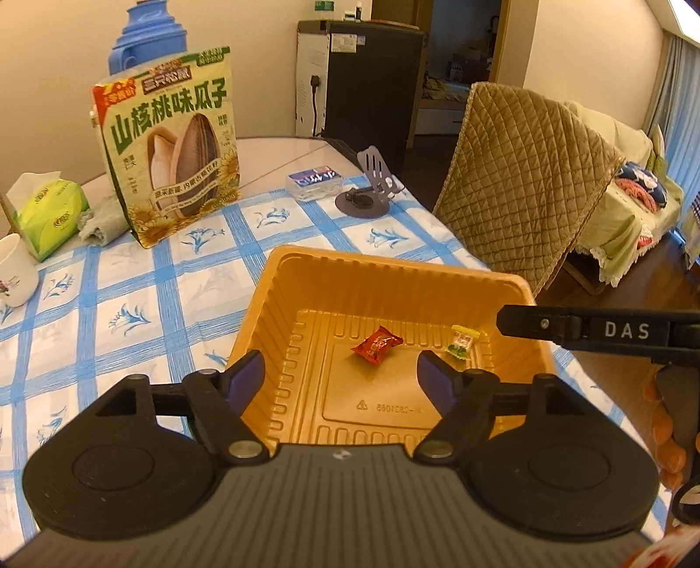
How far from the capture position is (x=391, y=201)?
53.6cm

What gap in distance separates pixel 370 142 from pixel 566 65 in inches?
62.96

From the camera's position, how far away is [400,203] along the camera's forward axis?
53.1 cm

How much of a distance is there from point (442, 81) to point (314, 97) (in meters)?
2.897

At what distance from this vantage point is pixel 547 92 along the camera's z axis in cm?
142.8

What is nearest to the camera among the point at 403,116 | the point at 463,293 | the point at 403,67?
the point at 463,293

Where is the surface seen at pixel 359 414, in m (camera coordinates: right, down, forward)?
(0.016, 0.123, 0.273)

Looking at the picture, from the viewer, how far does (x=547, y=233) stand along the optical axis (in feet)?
2.202

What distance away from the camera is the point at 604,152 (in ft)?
1.610

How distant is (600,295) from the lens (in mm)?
1497

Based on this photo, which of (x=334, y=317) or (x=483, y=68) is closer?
(x=334, y=317)

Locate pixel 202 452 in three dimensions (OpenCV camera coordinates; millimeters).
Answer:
(-28, 36, 56)

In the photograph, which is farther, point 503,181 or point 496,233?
point 496,233

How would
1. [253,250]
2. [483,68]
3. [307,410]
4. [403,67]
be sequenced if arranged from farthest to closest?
1. [483,68]
2. [403,67]
3. [253,250]
4. [307,410]

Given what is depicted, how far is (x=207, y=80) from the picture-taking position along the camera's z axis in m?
0.346

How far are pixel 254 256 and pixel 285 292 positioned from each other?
0.389ft

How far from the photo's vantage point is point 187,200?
430 millimetres

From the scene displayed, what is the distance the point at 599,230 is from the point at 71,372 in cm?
204.0

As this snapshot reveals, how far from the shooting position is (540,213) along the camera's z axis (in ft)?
2.219

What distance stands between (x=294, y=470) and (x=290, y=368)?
0.842ft

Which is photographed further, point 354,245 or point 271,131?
point 271,131

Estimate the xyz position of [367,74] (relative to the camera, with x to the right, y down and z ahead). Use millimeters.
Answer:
(74, -566, 787)

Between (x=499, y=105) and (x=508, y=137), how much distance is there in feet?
0.292
